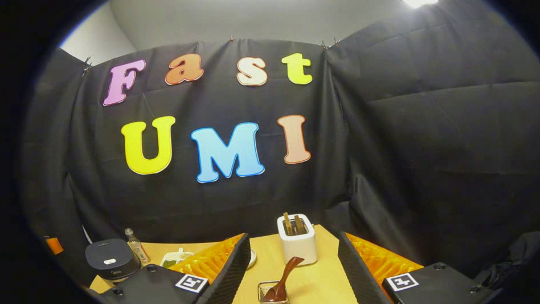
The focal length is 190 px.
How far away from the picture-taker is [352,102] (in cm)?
105.2

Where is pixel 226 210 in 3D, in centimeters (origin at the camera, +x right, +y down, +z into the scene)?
(-23.7, 34.2, 90.3)

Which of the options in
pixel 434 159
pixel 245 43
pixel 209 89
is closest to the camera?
pixel 434 159

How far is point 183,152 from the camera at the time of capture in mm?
876

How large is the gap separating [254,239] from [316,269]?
0.396m

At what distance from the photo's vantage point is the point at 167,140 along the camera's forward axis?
84.9 cm

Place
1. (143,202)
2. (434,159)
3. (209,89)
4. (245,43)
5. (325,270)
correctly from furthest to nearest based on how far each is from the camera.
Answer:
(245,43) → (209,89) → (143,202) → (434,159) → (325,270)

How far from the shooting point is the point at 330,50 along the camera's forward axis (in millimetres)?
1209

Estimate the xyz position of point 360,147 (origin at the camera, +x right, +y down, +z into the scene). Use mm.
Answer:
(548, -36, 1013)

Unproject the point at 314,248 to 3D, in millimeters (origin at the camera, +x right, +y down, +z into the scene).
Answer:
(144, 380, 541)

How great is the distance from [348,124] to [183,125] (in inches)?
39.16

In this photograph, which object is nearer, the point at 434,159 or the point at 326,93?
the point at 434,159

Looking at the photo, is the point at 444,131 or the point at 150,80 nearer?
the point at 444,131

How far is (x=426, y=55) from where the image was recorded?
0.486 meters

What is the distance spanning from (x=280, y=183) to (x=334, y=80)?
92.1cm

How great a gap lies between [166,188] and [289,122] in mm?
822

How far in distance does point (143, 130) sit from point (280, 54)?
106.7 centimetres

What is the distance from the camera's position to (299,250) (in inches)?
20.94

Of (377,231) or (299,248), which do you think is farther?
(377,231)

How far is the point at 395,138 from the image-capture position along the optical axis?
76.2 cm

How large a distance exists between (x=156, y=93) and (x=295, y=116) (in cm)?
87.5

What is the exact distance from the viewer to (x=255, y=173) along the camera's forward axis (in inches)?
38.62

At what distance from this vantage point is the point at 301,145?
1.094 metres
